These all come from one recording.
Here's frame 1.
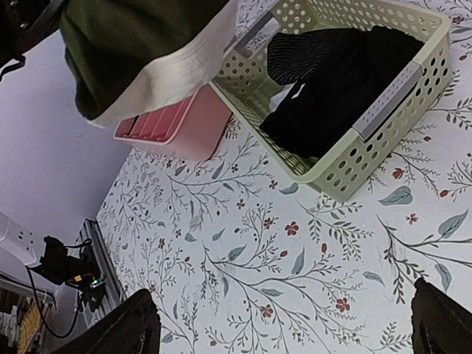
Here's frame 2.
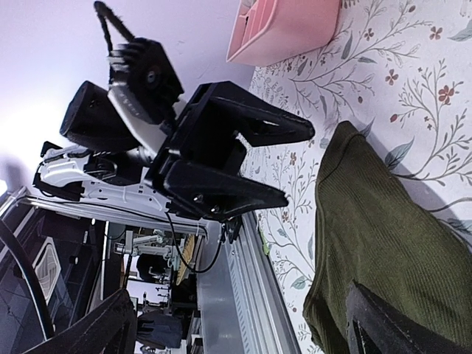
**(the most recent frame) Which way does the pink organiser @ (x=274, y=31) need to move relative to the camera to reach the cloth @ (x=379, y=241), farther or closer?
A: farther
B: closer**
B

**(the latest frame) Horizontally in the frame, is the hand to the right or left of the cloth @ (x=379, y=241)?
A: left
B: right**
A

